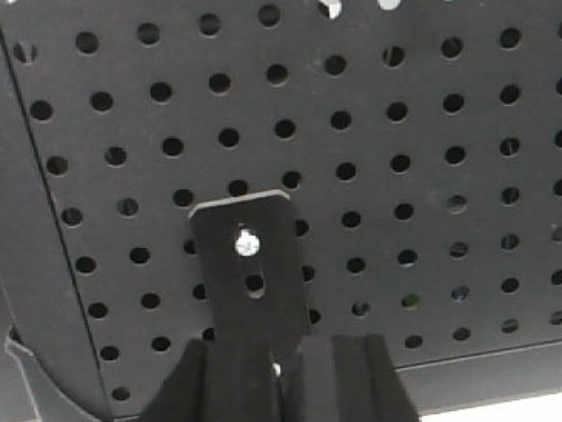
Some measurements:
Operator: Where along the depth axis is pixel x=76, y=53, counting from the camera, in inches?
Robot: Roughly 7.6 inches
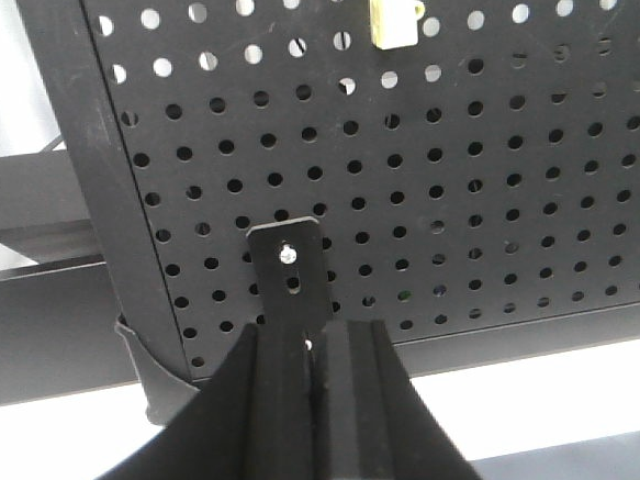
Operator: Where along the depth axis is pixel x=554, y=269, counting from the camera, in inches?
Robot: Roughly 9.4 inches
